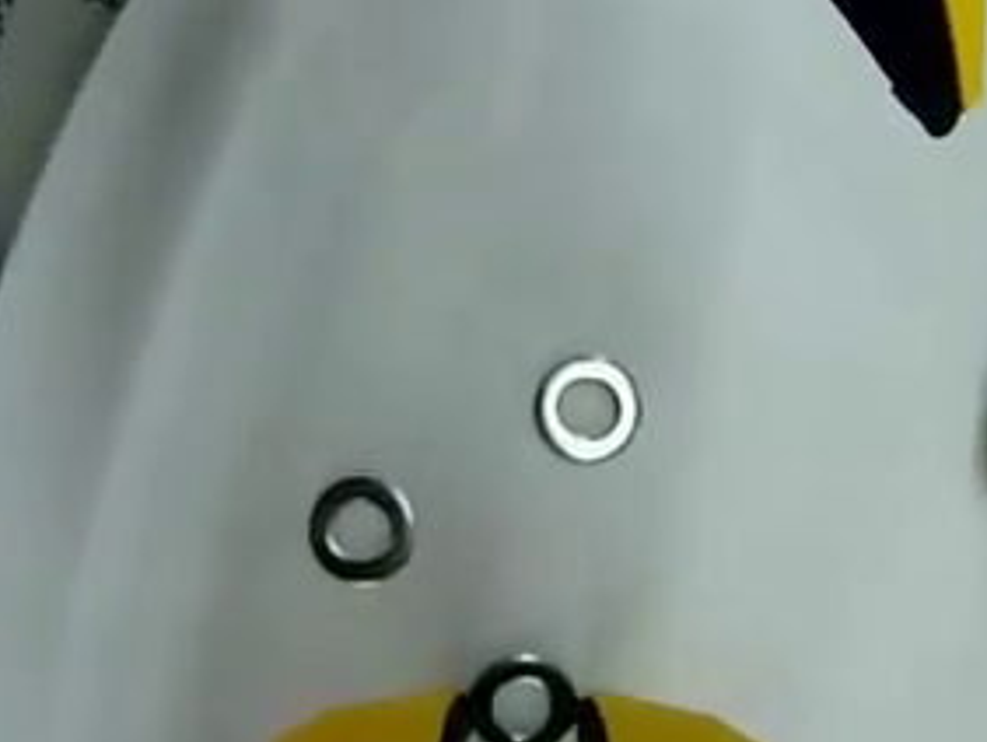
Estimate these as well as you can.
**Question:** How much jaw opening does the small silver washer at pixel (586,376) require, in centimeters?
**Answer:** Approximately 1.8 cm.

**Question:** How much jaw opening does the small steel washer at pixel (383,498) require, in centimeters?
**Answer:** Approximately 1.9 cm.

**Question:** Let me know the depth of the small silver washer at pixel (586,376). Answer in centimeters.
**Answer:** Approximately 13.5 cm.

